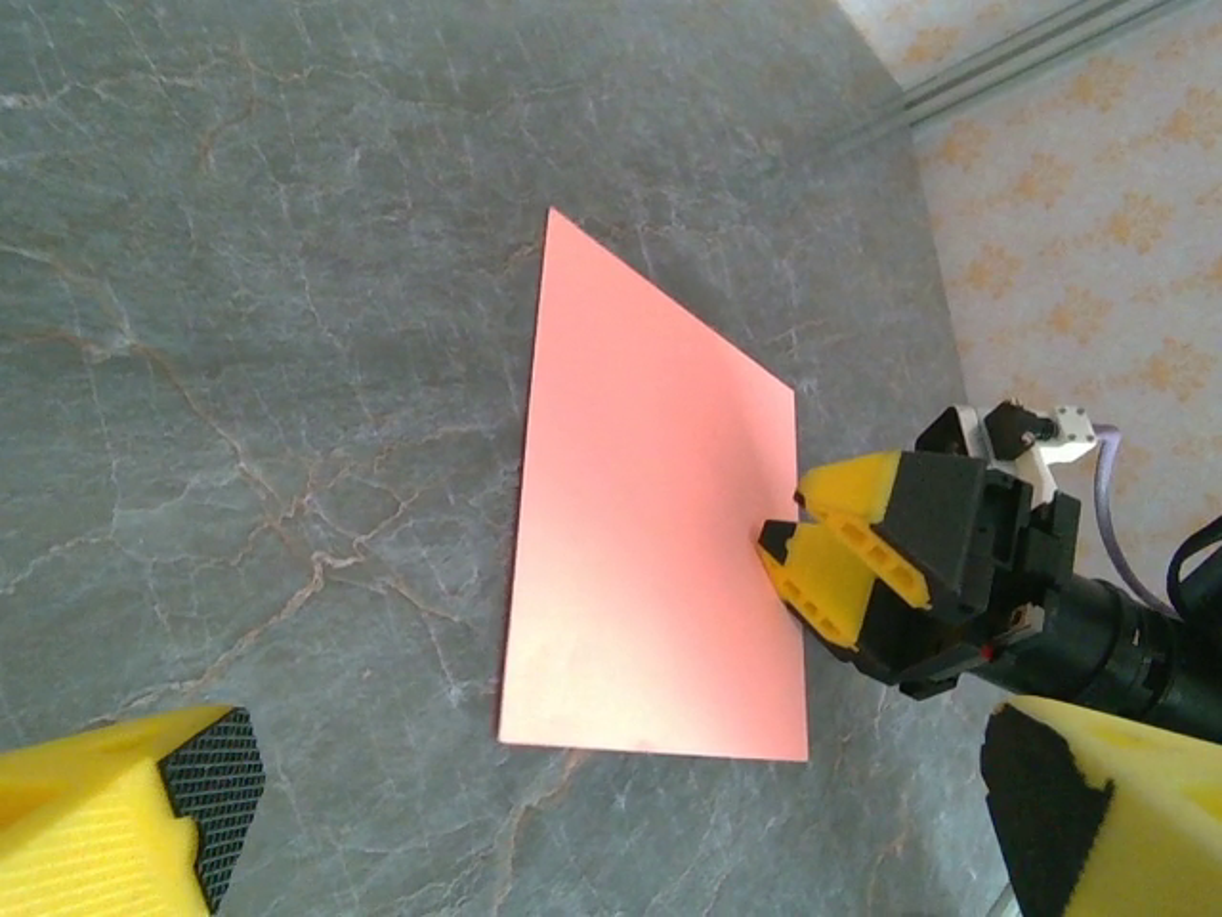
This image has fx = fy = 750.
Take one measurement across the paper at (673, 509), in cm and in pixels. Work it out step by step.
True size ~ 18.8 cm
Endpoints: (652, 751), (690, 315)
Apparent size = sqrt((690 - 652)**2 + (751 - 315)**2) = 438 px
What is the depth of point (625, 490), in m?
0.285
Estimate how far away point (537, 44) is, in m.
0.300
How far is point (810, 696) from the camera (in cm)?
36.0
